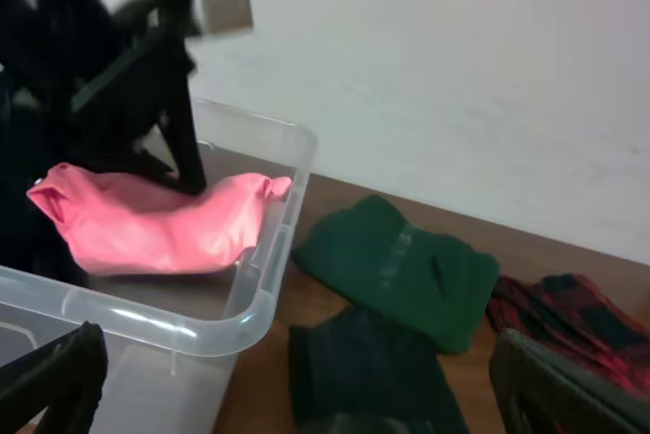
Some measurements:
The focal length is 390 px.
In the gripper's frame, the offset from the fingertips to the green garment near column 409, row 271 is 10.1 cm to the right, 12.3 cm down and 23.2 cm forward.
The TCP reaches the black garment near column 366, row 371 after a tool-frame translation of 4.5 cm to the right, 13.0 cm down and 12.0 cm forward.
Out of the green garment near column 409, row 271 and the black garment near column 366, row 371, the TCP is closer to the black garment.
